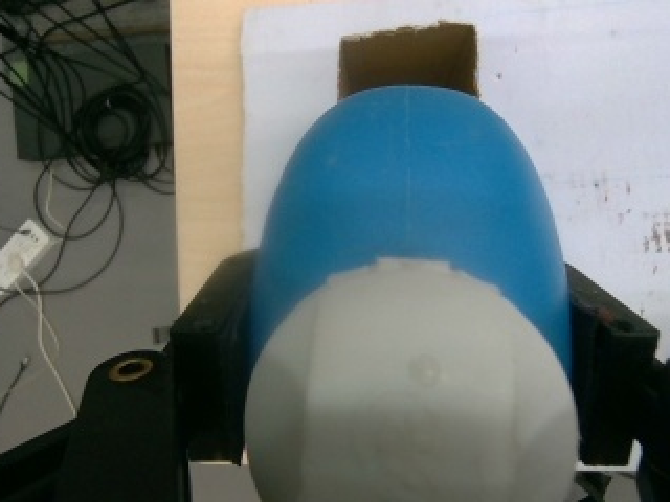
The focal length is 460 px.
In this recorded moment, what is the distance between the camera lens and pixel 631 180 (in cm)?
45.2

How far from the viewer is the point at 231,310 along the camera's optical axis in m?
0.075

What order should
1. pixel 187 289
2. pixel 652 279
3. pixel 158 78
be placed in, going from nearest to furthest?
1. pixel 652 279
2. pixel 187 289
3. pixel 158 78

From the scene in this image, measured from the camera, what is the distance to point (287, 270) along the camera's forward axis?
7.0 centimetres

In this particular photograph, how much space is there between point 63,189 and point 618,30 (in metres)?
1.304

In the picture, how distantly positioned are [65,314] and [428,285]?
1.420 m

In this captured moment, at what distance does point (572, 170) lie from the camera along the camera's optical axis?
1.505 feet

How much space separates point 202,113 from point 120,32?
89.5 cm

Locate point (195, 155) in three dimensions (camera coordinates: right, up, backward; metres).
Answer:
(-0.160, 0.110, -0.527)

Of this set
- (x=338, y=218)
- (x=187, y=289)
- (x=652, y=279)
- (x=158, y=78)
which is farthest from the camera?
(x=158, y=78)

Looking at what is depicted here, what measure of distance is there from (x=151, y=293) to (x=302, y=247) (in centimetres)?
126.1

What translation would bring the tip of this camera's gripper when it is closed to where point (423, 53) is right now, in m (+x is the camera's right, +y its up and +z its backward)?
(0.055, 0.157, -0.228)

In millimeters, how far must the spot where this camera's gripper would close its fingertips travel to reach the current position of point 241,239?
422

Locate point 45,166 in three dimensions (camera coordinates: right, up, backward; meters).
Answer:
(-0.797, 0.233, -1.261)

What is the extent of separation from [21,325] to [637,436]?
4.988 feet

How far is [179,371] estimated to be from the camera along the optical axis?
71 mm

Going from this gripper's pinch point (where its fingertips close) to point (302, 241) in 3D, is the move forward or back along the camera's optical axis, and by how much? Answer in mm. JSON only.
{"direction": "back", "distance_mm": 43}

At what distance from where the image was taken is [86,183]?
124.5cm

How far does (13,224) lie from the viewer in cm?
127.2

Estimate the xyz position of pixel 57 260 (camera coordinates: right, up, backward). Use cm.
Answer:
(-76.0, -2.6, -125.8)

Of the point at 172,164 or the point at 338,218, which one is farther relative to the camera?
the point at 172,164

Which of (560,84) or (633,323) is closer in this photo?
(633,323)

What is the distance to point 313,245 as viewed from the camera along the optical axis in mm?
68

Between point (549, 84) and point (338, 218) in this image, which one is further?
point (549, 84)

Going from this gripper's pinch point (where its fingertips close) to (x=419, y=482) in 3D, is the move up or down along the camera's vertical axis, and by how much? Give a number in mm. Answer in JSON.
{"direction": "down", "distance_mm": 19}

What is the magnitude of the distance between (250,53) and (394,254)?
508mm

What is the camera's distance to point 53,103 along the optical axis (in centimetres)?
122.2
